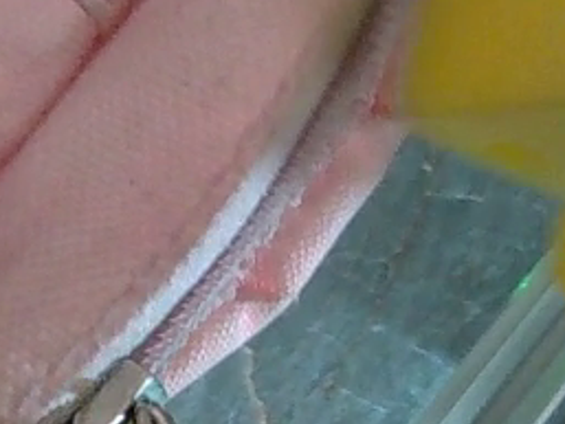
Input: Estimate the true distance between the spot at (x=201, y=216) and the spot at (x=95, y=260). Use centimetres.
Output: 1.1 centimetres
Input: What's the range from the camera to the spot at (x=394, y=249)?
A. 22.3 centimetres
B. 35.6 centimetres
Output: A.
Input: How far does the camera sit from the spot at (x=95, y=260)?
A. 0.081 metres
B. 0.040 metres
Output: A.
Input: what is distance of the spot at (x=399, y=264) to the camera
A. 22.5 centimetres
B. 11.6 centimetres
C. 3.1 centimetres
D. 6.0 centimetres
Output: A.
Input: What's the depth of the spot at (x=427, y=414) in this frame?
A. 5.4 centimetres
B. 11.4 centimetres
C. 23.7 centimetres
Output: C.
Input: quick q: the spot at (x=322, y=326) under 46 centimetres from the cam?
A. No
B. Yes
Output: B.
